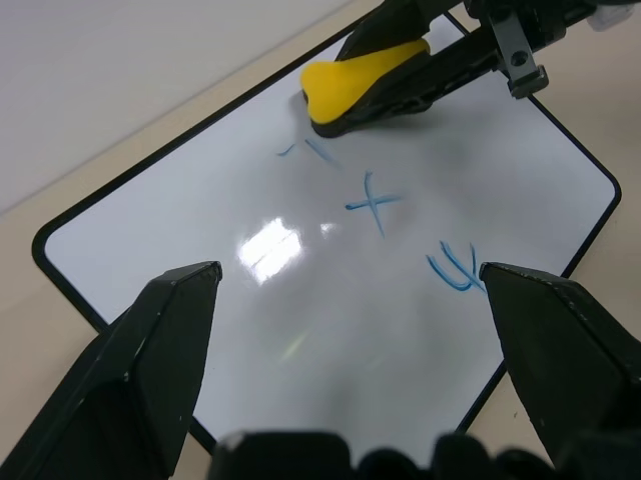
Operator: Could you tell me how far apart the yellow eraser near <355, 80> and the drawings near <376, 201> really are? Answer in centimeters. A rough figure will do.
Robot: 6cm
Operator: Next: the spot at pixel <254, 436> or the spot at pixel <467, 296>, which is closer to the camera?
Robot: The spot at pixel <254, 436>
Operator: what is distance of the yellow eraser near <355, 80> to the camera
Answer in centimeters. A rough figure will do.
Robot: 20cm
